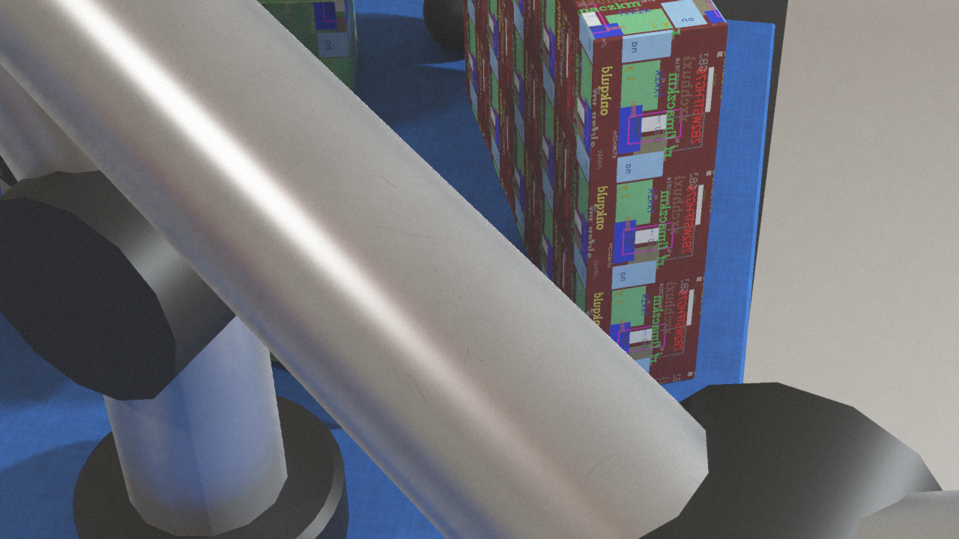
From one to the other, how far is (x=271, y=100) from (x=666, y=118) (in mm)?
266

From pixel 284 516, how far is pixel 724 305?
27.0 cm

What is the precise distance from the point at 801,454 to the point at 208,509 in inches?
12.39

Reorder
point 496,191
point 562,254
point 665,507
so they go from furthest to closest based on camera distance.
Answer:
point 496,191, point 562,254, point 665,507

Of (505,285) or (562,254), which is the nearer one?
(505,285)

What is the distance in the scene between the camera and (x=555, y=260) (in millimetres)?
742

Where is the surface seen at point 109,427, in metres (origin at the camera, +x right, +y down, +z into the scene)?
(-0.177, 0.076, 0.718)

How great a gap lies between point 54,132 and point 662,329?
31.4 cm

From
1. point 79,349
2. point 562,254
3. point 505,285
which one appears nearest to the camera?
point 505,285

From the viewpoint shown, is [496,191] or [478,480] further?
[496,191]

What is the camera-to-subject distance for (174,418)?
0.576m

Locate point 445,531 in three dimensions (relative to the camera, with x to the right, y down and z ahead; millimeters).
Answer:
(-9, 67, 385)

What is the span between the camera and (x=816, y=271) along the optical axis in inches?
81.44

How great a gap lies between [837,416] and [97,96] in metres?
0.215

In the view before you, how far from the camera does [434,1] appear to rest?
94.0cm

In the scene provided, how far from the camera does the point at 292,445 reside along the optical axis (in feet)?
2.160

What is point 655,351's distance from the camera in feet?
2.353

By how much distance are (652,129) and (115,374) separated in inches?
9.61

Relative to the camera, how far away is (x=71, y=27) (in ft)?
1.375

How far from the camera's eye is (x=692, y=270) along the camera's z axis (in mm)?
689

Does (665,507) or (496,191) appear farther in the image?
(496,191)

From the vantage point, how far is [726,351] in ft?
2.461

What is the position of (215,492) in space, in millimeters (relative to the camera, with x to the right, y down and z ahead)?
(-106, 90, 605)
